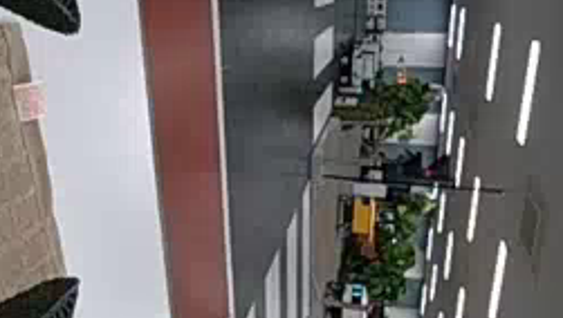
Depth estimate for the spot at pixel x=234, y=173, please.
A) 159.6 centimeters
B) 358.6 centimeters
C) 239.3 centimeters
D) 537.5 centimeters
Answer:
B) 358.6 centimeters
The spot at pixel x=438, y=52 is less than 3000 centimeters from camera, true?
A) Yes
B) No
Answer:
A) Yes
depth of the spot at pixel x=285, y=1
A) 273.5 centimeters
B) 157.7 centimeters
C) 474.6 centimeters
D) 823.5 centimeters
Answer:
C) 474.6 centimeters
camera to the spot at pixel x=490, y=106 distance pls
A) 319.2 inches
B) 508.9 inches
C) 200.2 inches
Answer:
A) 319.2 inches
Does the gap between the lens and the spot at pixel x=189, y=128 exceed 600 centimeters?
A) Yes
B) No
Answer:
B) No
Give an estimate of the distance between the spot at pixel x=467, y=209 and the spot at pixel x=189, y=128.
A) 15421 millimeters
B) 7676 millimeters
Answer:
B) 7676 millimeters
